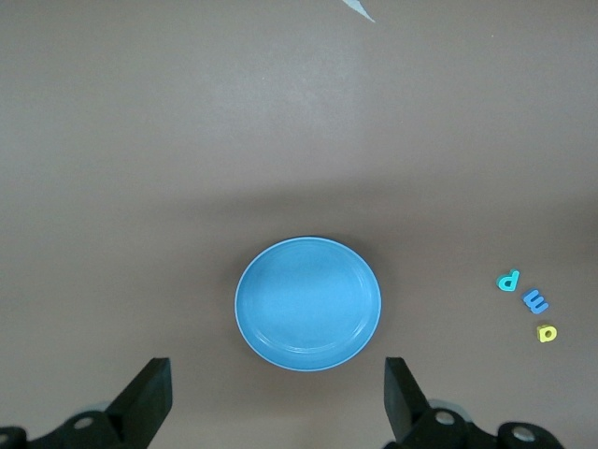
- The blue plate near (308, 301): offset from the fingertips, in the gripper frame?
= 0.8 in right, 2.8 in down, 13.3 in forward
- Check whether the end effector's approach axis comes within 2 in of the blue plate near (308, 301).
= no
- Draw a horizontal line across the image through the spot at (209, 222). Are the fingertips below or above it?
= below
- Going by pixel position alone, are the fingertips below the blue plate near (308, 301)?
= yes
